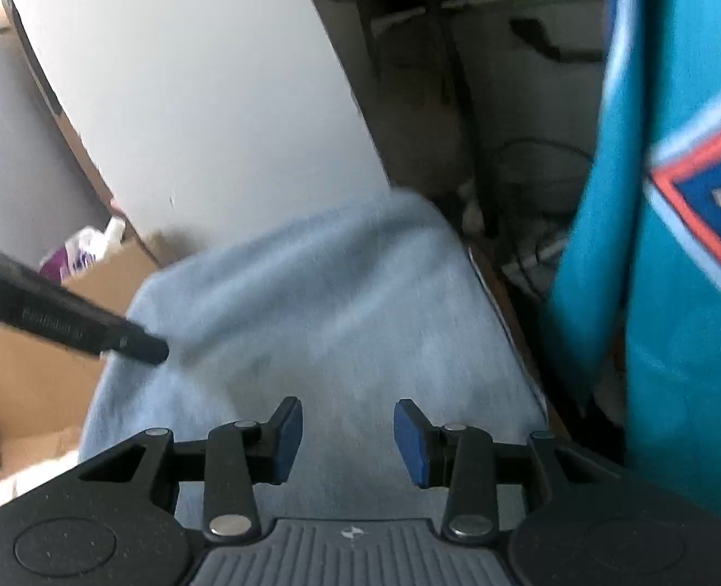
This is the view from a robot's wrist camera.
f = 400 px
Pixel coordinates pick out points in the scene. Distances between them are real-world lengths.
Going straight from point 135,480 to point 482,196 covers 20.0 inches.
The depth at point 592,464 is 2.7 inches.
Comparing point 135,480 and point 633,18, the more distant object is point 633,18.
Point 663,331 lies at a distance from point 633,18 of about 5.2 inches.
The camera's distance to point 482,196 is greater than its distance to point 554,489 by 17.3 inches.
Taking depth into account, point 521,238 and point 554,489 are 18.3 inches apart.
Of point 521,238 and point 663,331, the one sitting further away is point 521,238.
